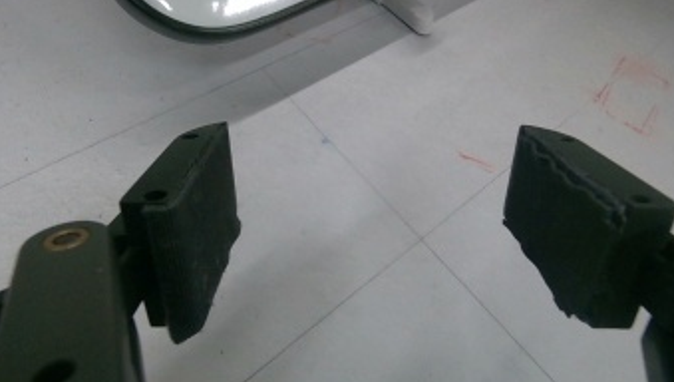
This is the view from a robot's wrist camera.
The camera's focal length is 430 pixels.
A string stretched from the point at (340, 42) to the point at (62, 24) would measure 11.4 centimetres.
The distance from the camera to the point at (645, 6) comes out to 23.7 centimetres.
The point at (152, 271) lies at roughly 8.0 centimetres from the camera.
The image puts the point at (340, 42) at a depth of 19.0 centimetres.
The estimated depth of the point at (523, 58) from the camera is 20.1 centimetres.
